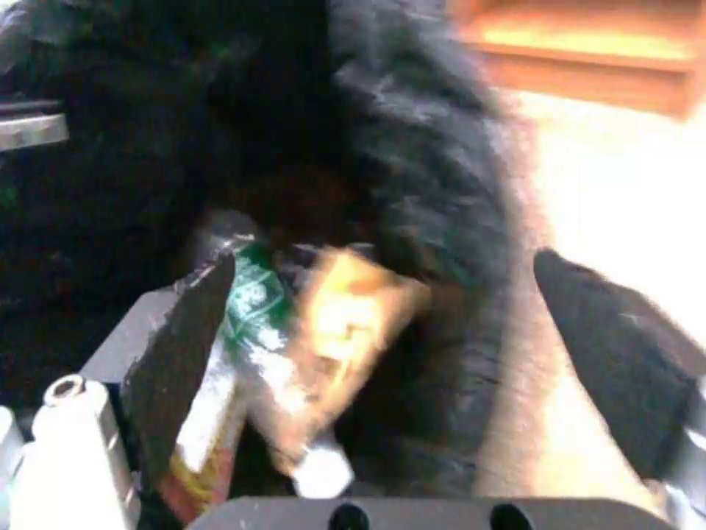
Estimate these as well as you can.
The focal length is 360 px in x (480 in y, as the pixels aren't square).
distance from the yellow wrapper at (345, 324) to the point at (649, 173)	46.5 cm
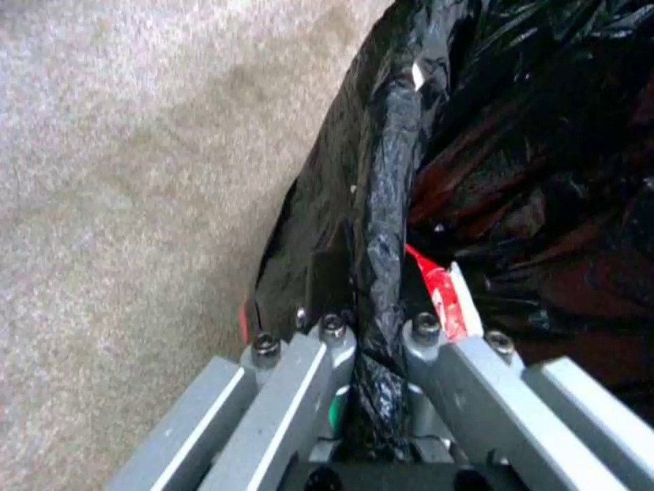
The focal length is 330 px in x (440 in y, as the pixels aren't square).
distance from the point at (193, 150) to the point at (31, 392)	19.0 cm
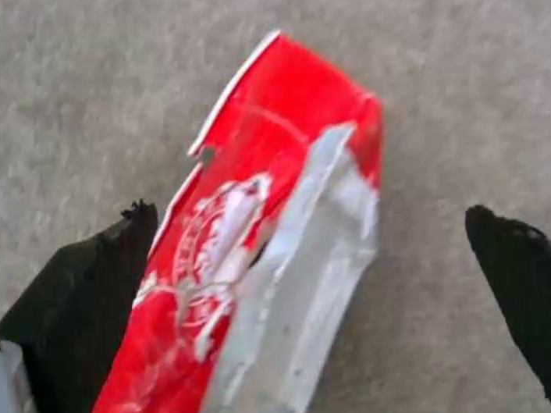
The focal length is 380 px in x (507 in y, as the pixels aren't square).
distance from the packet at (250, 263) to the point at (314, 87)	6.3 cm
